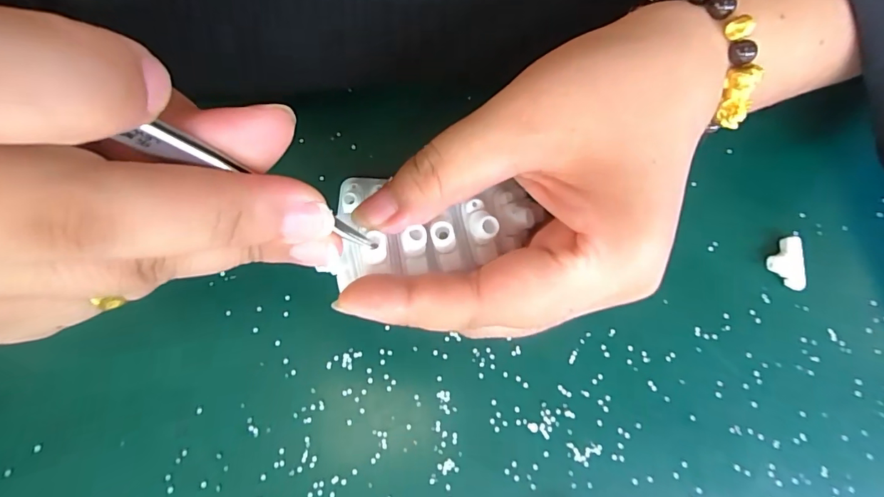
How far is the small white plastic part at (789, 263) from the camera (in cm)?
20.1
